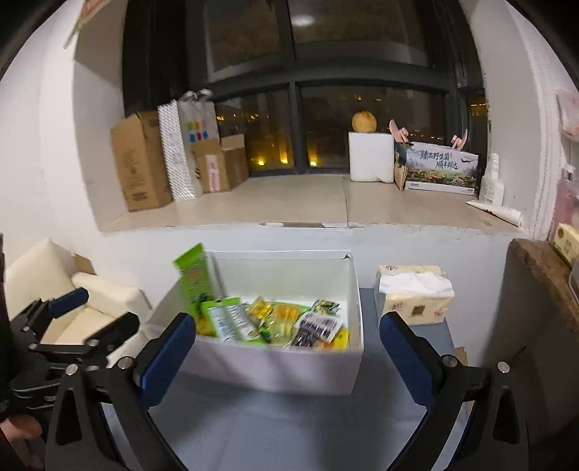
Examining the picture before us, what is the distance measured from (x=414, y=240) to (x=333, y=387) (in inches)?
13.62

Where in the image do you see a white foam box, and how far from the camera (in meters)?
(370, 155), 0.682 meters

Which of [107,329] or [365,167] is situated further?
[365,167]

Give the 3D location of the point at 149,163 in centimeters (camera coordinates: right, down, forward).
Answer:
(-50.3, -31.9, 66.5)

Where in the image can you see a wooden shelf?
(542, 264)

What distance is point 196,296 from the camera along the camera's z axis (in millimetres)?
365

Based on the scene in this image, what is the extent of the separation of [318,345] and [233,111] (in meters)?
1.011

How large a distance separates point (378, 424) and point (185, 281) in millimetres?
362

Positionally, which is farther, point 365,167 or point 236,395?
point 365,167

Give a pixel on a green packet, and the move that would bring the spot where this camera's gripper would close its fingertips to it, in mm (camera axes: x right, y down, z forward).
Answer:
(194, 279), offset (-159, 13, 230)

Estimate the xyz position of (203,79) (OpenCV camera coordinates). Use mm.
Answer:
(-419, -870, 827)

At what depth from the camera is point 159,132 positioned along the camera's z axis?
669 mm

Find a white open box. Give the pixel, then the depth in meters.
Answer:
(274, 366), 0.233 meters

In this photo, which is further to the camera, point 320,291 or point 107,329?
point 320,291

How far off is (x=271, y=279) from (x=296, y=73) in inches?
32.98

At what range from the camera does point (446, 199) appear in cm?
54.9

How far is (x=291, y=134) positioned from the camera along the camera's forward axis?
34.29 inches

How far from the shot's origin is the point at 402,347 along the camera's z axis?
8.4 centimetres

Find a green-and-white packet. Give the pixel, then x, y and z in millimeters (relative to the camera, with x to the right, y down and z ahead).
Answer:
[234, 320], at (-85, 115, 351)

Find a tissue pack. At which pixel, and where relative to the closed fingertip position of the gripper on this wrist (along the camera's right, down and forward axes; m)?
[414,293], offset (0.204, 0.032, 0.179)

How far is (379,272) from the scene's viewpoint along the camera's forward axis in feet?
1.238

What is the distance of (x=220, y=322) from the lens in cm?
34.1

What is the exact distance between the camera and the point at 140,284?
0.733 metres
